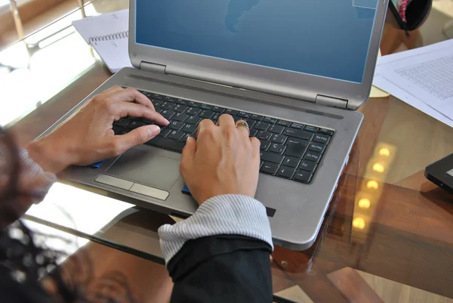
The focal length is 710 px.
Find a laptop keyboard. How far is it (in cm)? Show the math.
Location: (272, 133)
Edges: (113, 122), (325, 153)
Size in pixels = sqrt((325 - 113)**2 + (153 - 122)**2) = 214 px
Actual size ~ 27.4 cm
Depth = focal length * actual size / size in pixels = 710 * 27.4 / 214 = 90.9 cm
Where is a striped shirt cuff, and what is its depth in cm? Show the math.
Location: (217, 222)
Edges: (160, 237), (264, 211)
Size in pixels = sqrt((264 - 160)**2 + (237 - 211)**2) = 107 px
Actual size ~ 11.6 cm
Depth = focal length * actual size / size in pixels = 710 * 11.6 / 107 = 77.0 cm
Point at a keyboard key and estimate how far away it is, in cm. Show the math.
Location: (167, 143)
Edges: (146, 142), (183, 146)
Size in pixels = sqrt((183 - 146)**2 + (146 - 142)**2) = 37 px
Actual size ~ 4.8 cm
Depth = focal length * actual size / size in pixels = 710 * 4.8 / 37 = 92.1 cm
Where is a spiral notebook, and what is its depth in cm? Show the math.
Location: (108, 37)
Edges: (93, 17), (130, 66)
Size in pixels = sqrt((130 - 93)**2 + (66 - 17)**2) = 61 px
Actual size ~ 10.5 cm
Depth = focal length * actual size / size in pixels = 710 * 10.5 / 61 = 122.2 cm
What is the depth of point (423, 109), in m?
1.002
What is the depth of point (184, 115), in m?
0.951
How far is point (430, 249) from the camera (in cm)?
81.1
